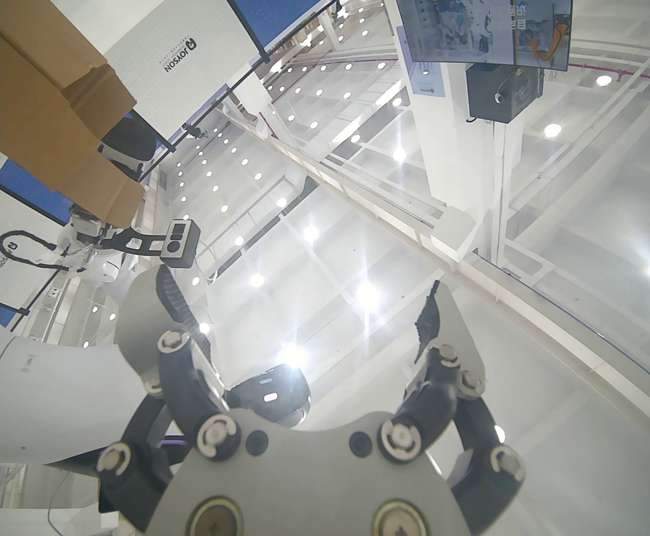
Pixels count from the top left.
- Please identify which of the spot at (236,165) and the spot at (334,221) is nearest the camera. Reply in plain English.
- The spot at (334,221), by the look of it.
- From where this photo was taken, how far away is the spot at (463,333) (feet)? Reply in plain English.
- The camera is 0.3 feet from the spot at (463,333).
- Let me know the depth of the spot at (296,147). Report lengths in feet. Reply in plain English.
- Roughly 24.0 feet.
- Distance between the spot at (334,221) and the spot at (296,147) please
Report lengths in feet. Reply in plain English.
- Roughly 8.8 feet in a straight line.
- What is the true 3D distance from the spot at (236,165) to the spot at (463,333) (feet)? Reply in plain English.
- Looks like 31.2 feet.
